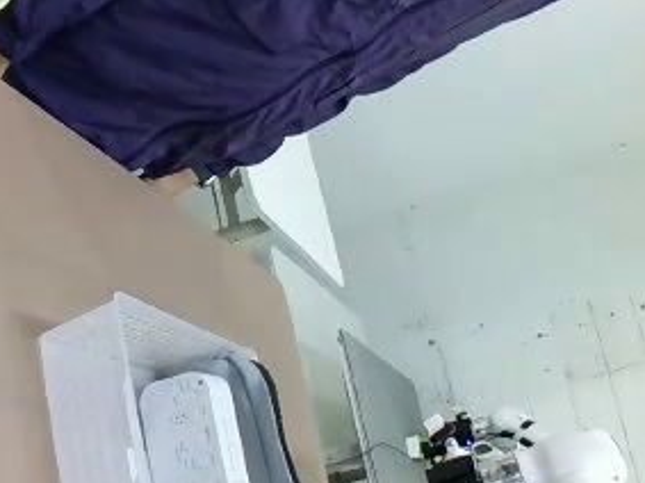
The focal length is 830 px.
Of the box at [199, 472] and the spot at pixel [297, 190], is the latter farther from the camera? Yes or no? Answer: Yes
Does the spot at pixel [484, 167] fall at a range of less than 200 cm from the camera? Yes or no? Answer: No
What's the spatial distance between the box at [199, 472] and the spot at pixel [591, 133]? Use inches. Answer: Approximately 122.4 in.
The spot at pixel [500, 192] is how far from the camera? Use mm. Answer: Estimated at 3762 mm.
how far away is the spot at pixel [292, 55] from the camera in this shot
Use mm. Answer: It's 737 mm away.
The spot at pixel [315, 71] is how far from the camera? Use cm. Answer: That's 78.5 cm.
